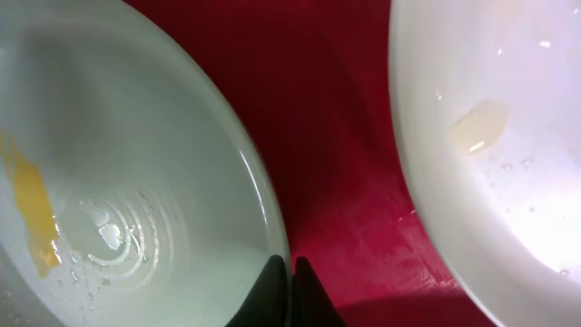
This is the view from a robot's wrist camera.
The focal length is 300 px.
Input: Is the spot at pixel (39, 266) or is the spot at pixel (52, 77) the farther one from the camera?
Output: the spot at pixel (39, 266)
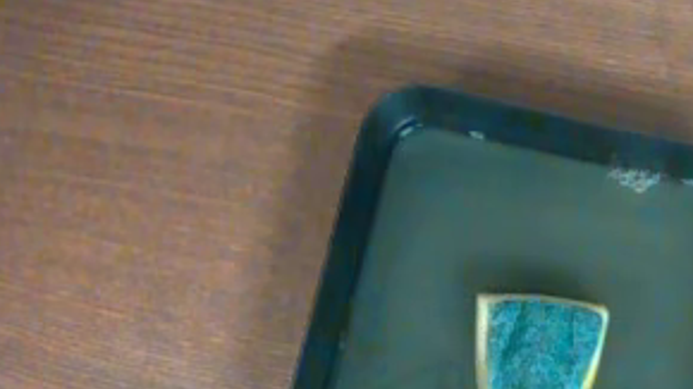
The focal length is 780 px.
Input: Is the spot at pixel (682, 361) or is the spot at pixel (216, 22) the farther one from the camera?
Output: the spot at pixel (216, 22)
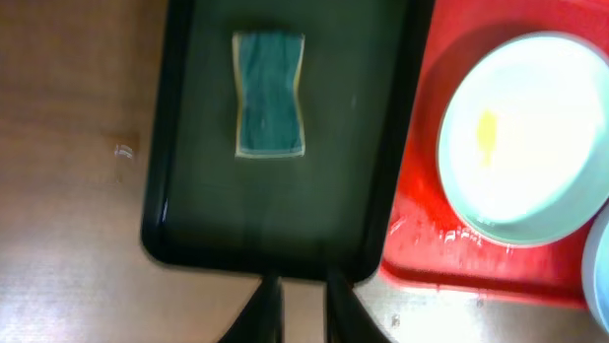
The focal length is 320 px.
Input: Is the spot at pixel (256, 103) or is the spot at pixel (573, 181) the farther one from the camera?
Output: the spot at pixel (573, 181)
